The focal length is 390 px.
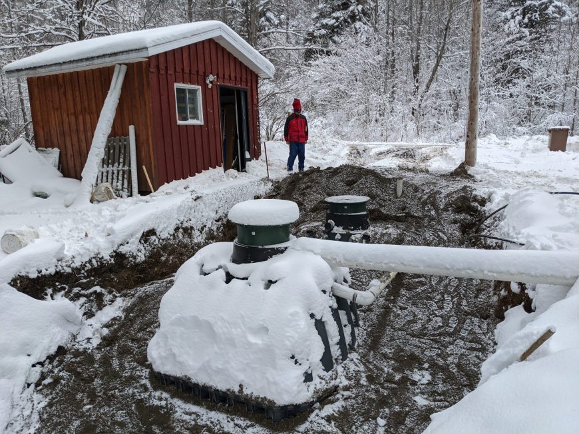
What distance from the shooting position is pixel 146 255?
5754 millimetres

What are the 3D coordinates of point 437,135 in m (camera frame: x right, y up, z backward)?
(6.43, 3.54, -17.08)

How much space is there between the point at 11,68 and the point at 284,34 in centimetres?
1712

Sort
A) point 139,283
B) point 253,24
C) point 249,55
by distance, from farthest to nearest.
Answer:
point 253,24, point 249,55, point 139,283

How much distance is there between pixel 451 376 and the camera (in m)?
3.46

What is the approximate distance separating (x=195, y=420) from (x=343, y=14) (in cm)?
2134

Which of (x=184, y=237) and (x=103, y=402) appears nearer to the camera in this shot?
(x=103, y=402)

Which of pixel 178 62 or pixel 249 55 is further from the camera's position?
pixel 249 55

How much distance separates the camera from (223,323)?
3.33 m

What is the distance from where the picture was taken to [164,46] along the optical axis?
280 inches

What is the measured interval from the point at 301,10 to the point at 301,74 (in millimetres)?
8973

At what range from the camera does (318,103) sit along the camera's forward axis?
2019cm

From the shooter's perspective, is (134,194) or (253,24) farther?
(253,24)

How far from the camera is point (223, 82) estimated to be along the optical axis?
941 centimetres

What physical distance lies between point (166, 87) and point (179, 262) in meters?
3.64

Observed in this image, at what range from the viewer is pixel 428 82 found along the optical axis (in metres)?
18.6

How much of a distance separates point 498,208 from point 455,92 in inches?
603

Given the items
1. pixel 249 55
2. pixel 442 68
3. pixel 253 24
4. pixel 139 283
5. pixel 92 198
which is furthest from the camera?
pixel 442 68

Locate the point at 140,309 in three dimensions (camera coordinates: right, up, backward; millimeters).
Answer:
(-1896, -1175, -5016)

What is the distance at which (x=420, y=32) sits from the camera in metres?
19.3

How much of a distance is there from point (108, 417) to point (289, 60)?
20.8 m

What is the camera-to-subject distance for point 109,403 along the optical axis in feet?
11.4

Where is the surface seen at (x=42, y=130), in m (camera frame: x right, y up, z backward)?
(-5.53, 1.95, -8.82)
